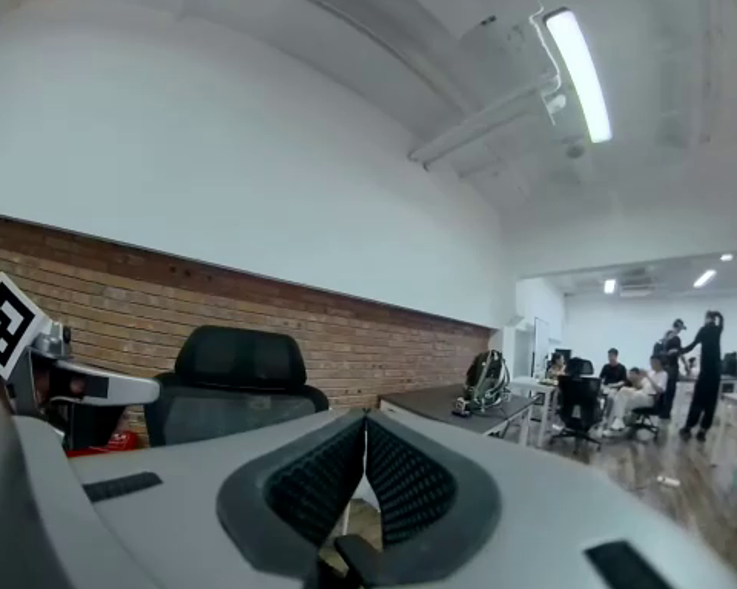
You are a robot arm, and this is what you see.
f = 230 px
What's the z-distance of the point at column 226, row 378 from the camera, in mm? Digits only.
540
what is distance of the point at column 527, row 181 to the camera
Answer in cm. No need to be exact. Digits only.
233
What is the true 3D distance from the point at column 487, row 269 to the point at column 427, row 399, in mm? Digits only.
1591
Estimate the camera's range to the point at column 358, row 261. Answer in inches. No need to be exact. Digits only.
55
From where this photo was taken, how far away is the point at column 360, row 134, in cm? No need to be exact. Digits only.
148
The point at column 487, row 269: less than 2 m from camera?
no
